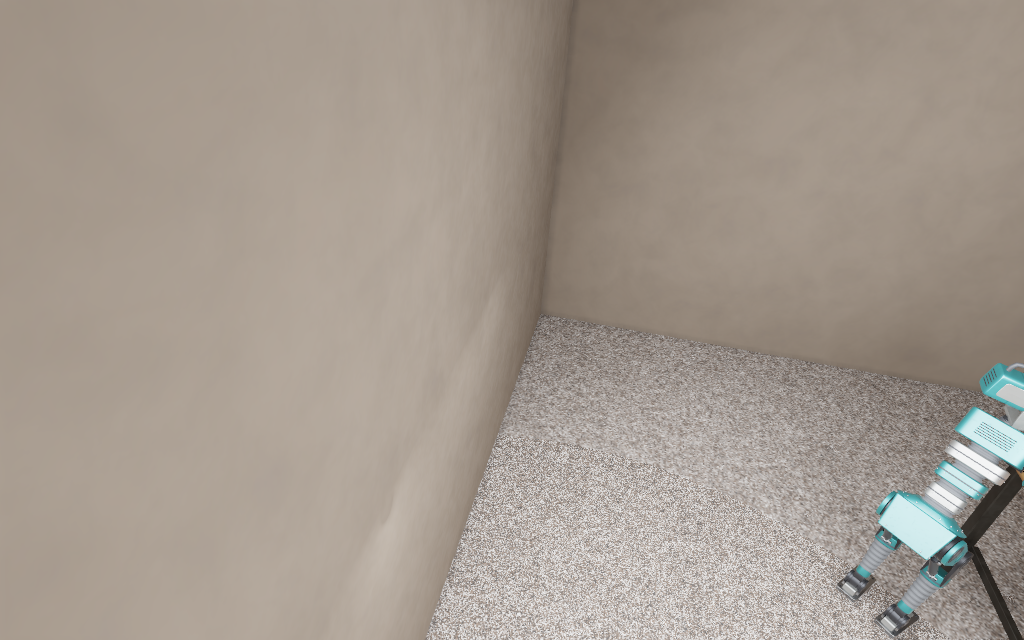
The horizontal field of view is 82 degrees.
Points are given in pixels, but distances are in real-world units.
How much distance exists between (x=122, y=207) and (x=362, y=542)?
111.0 cm

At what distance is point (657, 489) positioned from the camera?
124.20 inches

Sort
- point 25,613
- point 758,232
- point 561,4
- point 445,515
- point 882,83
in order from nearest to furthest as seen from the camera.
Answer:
point 25,613
point 445,515
point 561,4
point 882,83
point 758,232

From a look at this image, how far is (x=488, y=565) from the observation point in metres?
2.73

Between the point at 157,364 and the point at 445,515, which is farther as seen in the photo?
the point at 445,515

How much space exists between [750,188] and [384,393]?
9.782 feet

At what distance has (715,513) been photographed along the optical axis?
9.998 ft

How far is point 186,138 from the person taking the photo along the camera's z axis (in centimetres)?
66.9

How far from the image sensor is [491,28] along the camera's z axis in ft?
5.91

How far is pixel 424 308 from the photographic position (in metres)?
1.64

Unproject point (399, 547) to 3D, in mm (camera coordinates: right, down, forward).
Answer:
(-346, 699, 1823)

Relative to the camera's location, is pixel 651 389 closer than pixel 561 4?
No

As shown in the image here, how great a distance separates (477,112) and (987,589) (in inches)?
114.55

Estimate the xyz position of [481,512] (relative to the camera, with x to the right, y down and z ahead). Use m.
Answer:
(-0.153, 0.963, 2.967)

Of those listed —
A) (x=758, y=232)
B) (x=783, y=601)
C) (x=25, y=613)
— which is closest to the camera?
(x=25, y=613)

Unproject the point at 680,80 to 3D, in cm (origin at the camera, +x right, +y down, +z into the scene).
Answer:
(96.6, -137.2, 339.9)

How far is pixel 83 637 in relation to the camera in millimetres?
651

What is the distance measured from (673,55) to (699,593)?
2802 millimetres

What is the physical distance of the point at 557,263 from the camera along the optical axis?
422.1cm

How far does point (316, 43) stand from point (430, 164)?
599 millimetres

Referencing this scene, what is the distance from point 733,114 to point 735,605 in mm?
2600

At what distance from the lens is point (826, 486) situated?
324.2cm

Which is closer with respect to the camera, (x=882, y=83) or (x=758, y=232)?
(x=882, y=83)
